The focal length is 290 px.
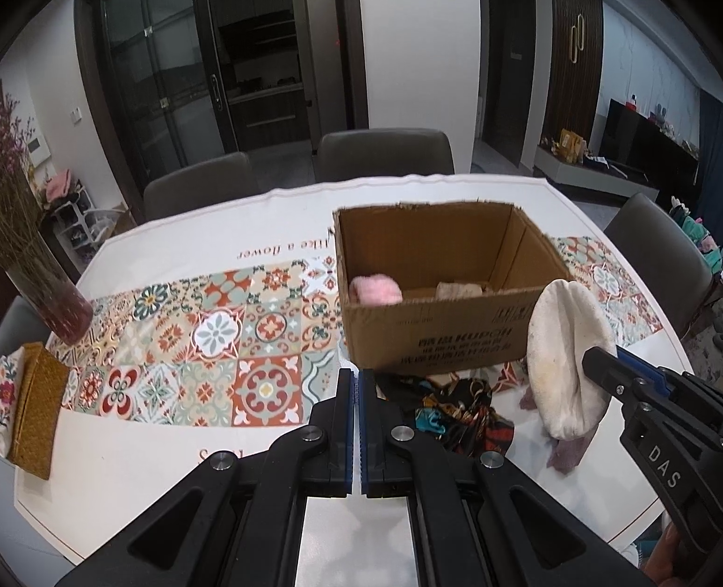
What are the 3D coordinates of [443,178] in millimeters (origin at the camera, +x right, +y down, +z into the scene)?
(220, -312, 711)

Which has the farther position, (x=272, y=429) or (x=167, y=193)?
(x=167, y=193)

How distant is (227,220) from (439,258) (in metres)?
0.516

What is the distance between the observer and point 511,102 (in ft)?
7.959

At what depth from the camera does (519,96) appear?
2.227 meters

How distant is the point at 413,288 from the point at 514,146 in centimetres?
320.5

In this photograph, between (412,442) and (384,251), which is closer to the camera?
(412,442)

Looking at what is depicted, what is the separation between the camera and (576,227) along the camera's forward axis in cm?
56.3

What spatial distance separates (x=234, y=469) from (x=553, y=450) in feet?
1.191

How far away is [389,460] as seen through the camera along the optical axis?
7.0 centimetres

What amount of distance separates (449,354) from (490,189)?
0.569m

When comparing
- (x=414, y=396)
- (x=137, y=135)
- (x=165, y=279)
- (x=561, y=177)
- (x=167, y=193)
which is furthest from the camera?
(x=561, y=177)

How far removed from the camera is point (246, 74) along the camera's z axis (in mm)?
2631

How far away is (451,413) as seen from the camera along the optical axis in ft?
0.871

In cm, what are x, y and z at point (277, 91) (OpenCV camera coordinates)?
(-92.4, -227.3, 254.4)

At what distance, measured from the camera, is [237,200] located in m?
0.703

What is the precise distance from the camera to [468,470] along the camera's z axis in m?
0.065

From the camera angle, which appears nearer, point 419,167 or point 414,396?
point 414,396

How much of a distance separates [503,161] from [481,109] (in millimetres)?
939

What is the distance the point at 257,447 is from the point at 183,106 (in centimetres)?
174.3

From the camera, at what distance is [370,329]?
246 mm

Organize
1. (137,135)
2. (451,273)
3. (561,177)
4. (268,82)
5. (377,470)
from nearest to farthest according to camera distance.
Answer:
(377,470)
(451,273)
(137,135)
(561,177)
(268,82)

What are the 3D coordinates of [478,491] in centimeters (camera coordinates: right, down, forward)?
(3.2, 5.3, 5.9)
